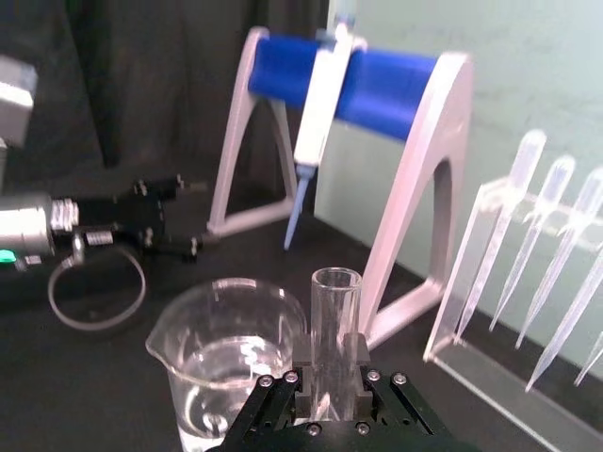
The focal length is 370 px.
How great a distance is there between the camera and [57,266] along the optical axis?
0.469m

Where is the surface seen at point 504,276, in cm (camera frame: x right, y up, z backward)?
(40.8, -10.0, -73.9)

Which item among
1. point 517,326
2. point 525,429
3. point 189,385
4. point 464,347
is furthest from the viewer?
point 517,326

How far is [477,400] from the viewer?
34.4cm

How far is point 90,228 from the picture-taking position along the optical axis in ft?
1.122

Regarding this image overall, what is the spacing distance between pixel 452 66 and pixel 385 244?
6.02 inches

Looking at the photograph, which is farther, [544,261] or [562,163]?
[544,261]

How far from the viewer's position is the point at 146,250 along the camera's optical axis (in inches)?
14.14

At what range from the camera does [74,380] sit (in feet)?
1.102

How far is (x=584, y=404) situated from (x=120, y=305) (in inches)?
19.13

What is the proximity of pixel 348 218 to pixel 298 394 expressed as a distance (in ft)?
2.930

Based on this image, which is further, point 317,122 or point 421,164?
point 317,122

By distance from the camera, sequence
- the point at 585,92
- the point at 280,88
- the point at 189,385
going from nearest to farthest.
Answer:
the point at 189,385 → the point at 280,88 → the point at 585,92

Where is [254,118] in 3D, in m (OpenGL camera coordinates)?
(-0.109, 0.256, -0.874)

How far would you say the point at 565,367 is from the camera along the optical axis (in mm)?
379

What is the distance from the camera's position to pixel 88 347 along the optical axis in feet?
1.200

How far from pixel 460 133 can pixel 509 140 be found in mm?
407

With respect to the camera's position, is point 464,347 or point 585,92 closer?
point 464,347

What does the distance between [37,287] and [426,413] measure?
47.2 cm

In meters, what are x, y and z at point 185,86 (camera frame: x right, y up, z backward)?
(-0.241, 0.293, -0.768)

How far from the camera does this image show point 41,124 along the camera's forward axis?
0.647 metres

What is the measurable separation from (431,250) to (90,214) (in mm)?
364

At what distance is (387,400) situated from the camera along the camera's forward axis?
0.129m
